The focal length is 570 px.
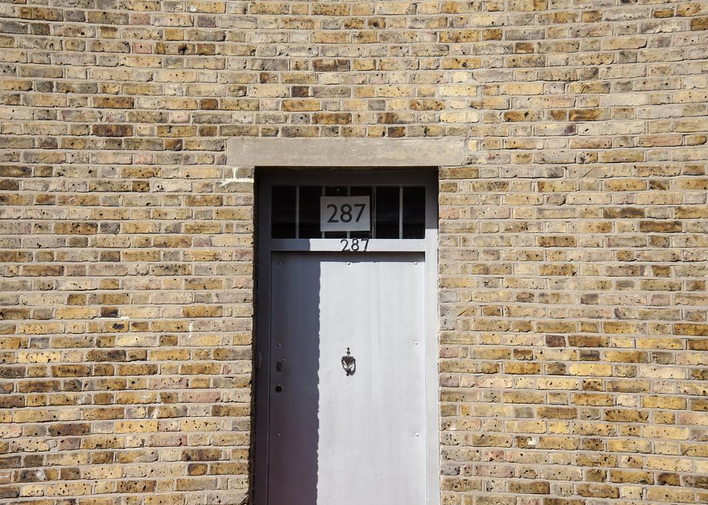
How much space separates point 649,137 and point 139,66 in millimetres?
2989

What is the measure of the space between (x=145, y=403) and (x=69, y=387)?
1.43 feet

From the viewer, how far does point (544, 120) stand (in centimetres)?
331

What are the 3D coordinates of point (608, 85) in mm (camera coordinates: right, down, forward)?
(1474, -971, 3302)

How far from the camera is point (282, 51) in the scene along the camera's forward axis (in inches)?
133

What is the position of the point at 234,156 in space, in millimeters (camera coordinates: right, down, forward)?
(-700, -562, 3337)

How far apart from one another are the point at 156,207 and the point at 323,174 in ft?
3.31

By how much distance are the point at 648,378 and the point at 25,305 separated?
139 inches

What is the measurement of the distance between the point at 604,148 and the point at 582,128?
0.17m

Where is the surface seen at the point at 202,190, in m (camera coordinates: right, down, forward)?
(-0.89, -0.36, 3.32)

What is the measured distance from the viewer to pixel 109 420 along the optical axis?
320 cm

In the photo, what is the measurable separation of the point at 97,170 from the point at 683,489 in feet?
12.2

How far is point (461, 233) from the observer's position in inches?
130

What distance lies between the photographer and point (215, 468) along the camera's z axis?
10.5ft

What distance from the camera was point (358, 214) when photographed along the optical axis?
357 centimetres

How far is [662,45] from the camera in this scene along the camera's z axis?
3.28 metres

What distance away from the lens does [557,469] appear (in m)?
3.14

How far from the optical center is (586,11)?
10.9 ft
